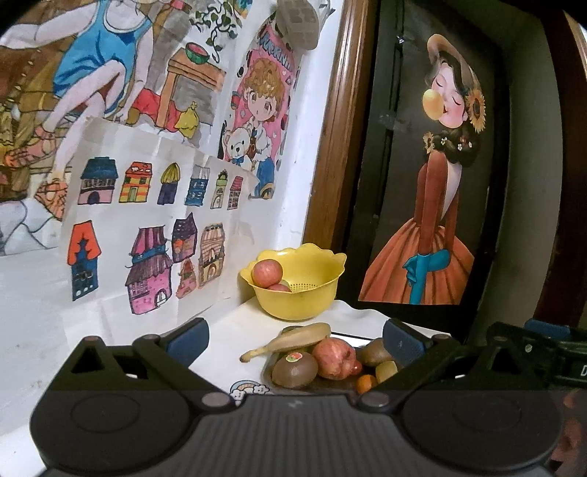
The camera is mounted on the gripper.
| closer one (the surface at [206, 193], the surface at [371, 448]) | surface at [371, 448] |
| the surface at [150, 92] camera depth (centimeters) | 23.9 |
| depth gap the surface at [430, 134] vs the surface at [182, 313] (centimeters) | 51.6 |
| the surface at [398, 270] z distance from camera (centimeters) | 101.0 |
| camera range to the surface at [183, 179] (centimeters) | 33.3 |
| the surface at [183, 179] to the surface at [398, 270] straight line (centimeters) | 88.8 |
